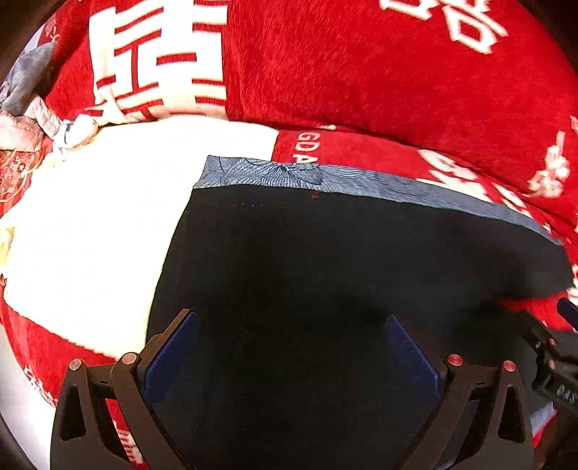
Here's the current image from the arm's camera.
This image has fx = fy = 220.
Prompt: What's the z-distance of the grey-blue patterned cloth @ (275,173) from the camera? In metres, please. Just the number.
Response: 0.224

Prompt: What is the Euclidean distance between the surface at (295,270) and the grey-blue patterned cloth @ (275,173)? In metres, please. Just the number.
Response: 0.111

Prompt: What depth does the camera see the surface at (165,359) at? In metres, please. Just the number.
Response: 0.072

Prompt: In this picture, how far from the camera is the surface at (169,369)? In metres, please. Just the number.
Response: 0.073

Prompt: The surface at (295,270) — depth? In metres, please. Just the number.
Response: 0.167

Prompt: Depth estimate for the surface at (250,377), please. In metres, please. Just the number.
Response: 0.125

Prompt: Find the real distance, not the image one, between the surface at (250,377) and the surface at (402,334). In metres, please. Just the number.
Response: 0.097

